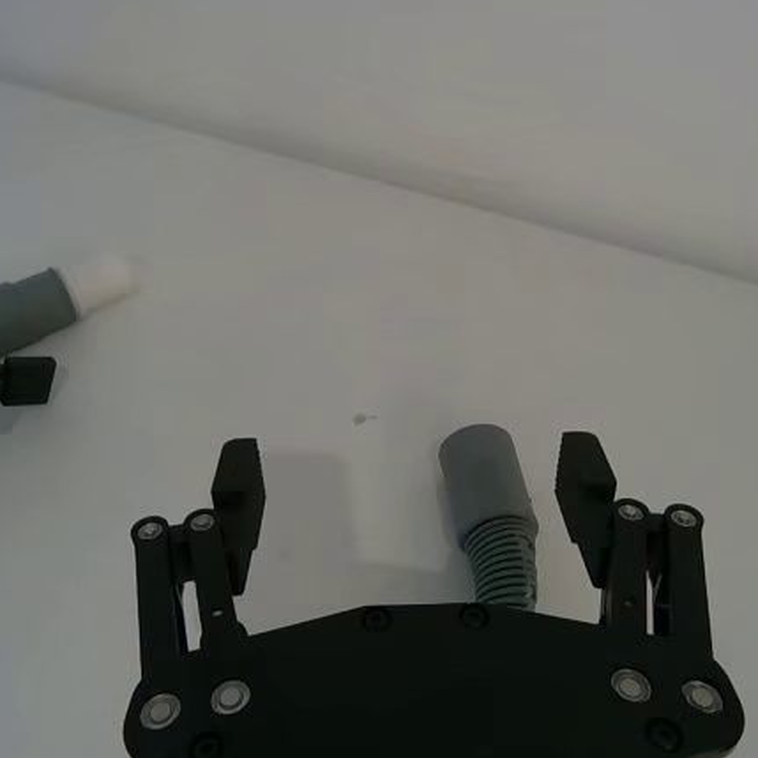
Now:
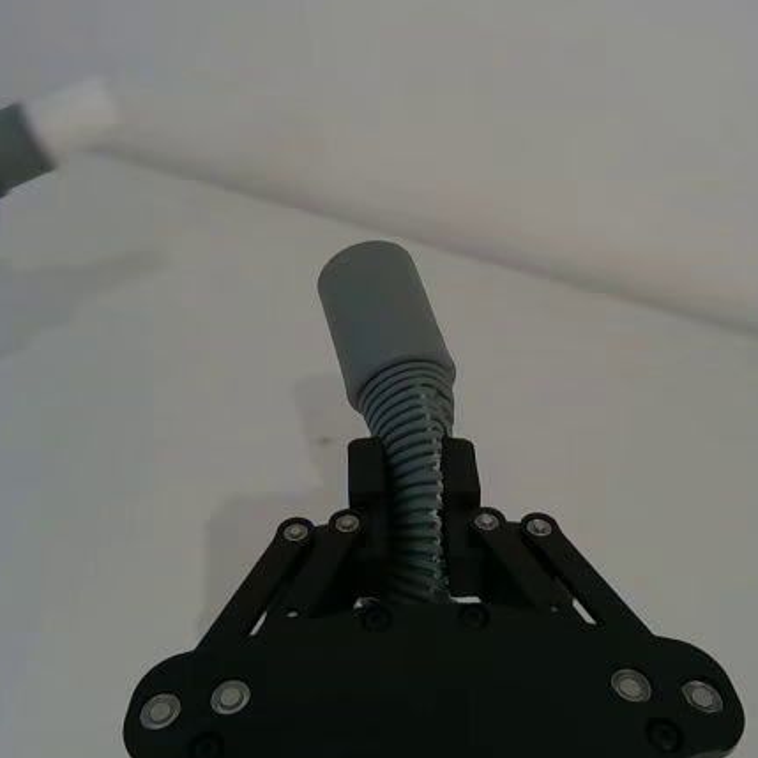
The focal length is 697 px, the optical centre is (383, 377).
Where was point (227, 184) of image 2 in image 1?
[227, 130]
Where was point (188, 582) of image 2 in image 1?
hidden
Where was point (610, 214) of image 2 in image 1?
[654, 150]
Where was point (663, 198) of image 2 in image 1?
[715, 130]
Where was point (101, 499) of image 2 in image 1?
[104, 479]
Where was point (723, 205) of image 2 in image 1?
out of view
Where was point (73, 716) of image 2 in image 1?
[82, 725]
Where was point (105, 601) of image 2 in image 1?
[112, 594]
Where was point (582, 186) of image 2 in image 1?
[623, 119]
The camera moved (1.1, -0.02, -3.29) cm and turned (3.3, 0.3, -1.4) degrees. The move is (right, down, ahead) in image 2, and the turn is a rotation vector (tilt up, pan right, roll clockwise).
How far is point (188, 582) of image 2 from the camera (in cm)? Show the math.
In image 1: hidden, so can't triangulate
Depth ≈ 28.1 cm
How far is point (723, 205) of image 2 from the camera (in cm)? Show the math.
In image 1: out of view, so can't triangulate
Depth ≈ 37.1 cm
